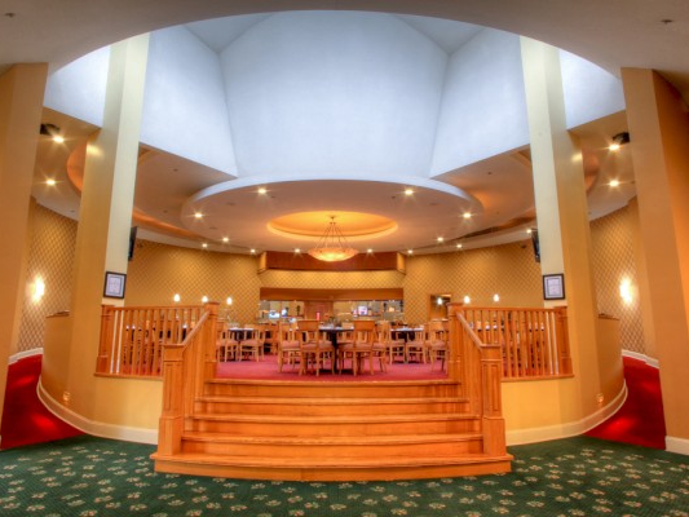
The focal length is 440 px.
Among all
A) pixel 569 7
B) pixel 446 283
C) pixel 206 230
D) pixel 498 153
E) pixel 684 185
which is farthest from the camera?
pixel 446 283

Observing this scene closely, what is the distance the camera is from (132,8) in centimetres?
432

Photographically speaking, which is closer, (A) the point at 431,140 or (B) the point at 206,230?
(A) the point at 431,140

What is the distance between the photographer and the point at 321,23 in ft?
26.5

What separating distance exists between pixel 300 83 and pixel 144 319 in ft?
17.6

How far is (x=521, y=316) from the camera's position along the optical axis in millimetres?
6648

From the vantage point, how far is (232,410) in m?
5.21

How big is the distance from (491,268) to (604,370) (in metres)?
9.28

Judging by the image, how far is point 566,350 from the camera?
247 inches

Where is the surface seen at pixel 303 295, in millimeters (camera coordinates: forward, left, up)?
(17060, 1634, -1445)

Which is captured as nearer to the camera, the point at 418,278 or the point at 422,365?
the point at 422,365

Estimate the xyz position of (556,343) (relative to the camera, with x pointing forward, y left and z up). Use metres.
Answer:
(6.33, -3.01, -1.21)

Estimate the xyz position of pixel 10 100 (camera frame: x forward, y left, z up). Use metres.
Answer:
(4.93, 3.88, 1.84)

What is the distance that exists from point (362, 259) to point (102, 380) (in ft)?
38.4

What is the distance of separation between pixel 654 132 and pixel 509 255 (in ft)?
33.3

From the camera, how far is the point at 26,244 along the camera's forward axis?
9808 mm

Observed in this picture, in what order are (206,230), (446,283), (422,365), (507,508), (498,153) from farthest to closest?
(446,283) → (206,230) → (422,365) → (498,153) → (507,508)

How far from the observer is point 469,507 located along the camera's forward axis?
3501 millimetres

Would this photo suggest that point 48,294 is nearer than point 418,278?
Yes

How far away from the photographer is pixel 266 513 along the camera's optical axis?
3294 millimetres

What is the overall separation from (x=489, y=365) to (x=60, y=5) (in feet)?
18.6

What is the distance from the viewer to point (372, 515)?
3.33m

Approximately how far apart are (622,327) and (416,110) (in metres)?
7.82
